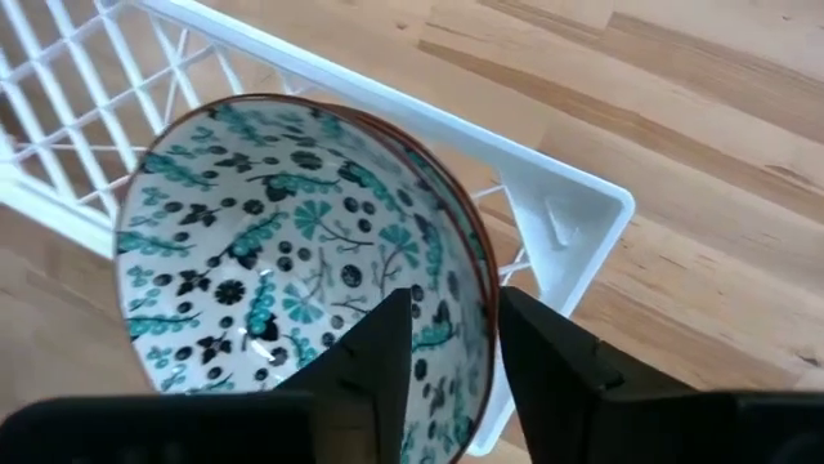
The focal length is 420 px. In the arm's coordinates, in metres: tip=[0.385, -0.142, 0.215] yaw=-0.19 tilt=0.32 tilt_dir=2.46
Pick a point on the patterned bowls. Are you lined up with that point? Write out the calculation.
Patterned bowls: pixel (290, 245)
Going straight down, the gripper lands at: (516, 199)
Offset right in the picture ≈ -0.071 m
Offset up in the picture ≈ 0.004 m
Picture right, in the arm's axes = (cos(yaw), sin(yaw)) = (cos(-0.19), sin(-0.19)) = (0.982, -0.189)
Picture up, in the arm's axes = (-sin(yaw), cos(yaw)) = (0.189, 0.982)
Move = offset right * picture right + offset up * picture up = -0.071 * (0.982, -0.189) + 0.004 * (0.189, 0.982) = (-0.069, 0.017) m
Goal = tip + move = (0.385, -0.142) + (-0.069, 0.017) = (0.316, -0.125) m
Length of the move = sqrt((-0.069)^2 + 0.017^2) = 0.071 m
Lined up (within 0.02 m)? 0.071 >= 0.02, so no
